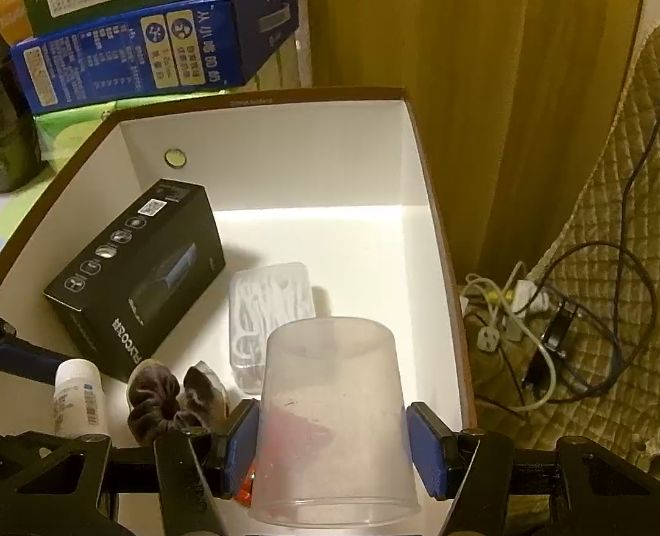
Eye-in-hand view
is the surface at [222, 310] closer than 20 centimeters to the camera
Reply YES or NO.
NO
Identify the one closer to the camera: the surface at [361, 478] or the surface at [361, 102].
The surface at [361, 478]
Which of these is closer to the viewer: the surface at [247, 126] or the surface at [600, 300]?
The surface at [247, 126]
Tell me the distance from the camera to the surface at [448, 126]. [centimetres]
Around 66 centimeters
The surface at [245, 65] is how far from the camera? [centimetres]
Around 39 centimeters
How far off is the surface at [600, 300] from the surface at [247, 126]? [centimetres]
Around 55 centimeters
